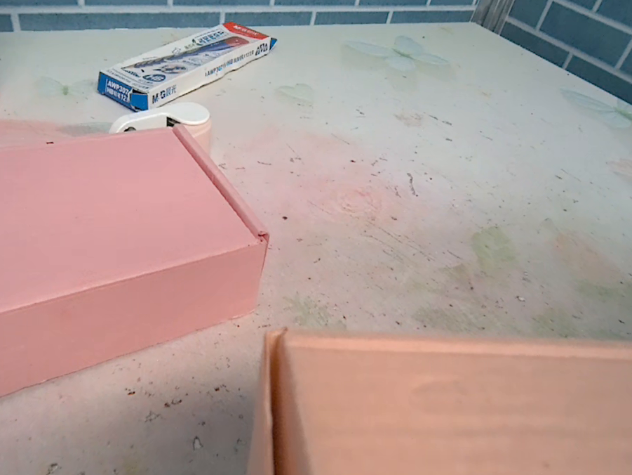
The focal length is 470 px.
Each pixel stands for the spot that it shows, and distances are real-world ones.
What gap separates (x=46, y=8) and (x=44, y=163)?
333 millimetres

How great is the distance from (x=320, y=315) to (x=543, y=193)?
0.804 ft

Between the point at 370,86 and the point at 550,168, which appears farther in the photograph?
the point at 370,86

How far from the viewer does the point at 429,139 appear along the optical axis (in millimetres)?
434

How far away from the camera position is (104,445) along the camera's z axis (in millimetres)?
165

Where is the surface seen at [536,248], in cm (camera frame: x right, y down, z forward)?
(14.4, 1.0, 33.9)

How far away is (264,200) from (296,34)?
0.323m

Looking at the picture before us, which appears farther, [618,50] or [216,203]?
[618,50]

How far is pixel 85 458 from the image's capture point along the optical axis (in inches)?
6.27

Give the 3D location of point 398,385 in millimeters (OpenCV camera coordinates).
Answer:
(13, 23, 79)

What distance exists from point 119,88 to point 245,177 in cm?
13.0

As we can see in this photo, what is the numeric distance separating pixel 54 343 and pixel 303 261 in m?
0.142

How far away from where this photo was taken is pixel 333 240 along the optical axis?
0.296 m

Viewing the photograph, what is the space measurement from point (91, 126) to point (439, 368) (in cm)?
32.7

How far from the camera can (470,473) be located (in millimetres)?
70

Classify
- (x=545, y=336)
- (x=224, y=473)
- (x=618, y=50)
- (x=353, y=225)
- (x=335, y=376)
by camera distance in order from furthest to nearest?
(x=618, y=50)
(x=353, y=225)
(x=545, y=336)
(x=224, y=473)
(x=335, y=376)

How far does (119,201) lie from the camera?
8.23 inches

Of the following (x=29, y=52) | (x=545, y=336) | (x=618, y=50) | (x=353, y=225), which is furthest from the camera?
(x=618, y=50)

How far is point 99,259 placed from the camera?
17.9 cm

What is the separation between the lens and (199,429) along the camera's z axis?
17.9 centimetres

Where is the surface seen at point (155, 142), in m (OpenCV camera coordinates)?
(-0.089, -0.047, 0.255)

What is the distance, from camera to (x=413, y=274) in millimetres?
288

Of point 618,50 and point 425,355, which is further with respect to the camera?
point 618,50
